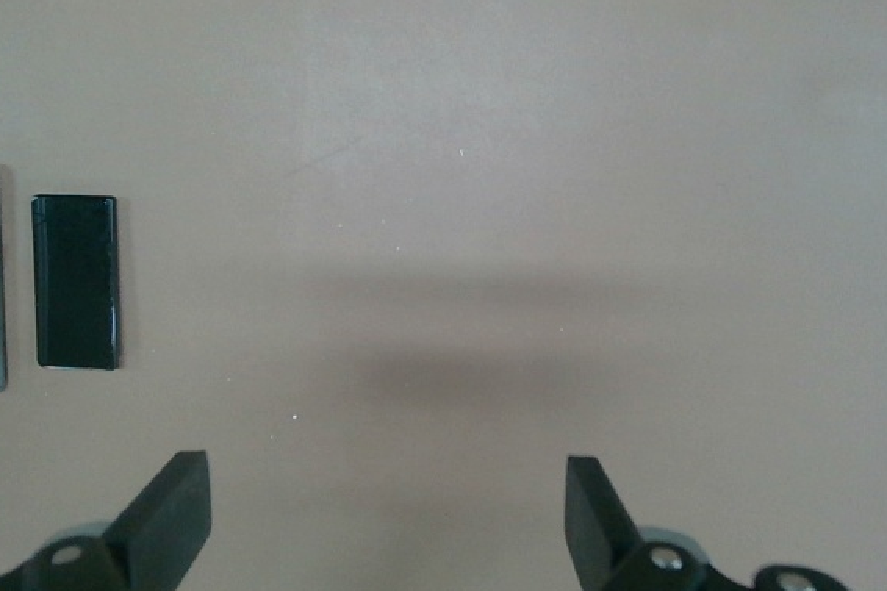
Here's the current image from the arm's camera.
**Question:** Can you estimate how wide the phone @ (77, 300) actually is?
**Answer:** About 76 millimeters.

